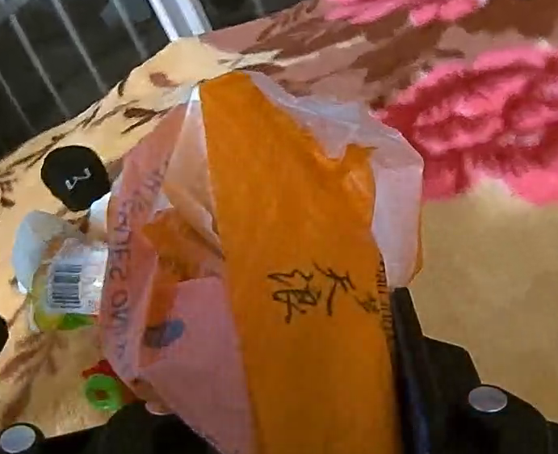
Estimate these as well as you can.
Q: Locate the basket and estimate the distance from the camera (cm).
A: No basket in view, so I can't say.
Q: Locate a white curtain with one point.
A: I don't see any white curtain in this image.
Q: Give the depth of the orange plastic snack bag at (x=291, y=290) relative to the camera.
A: 7.7 cm
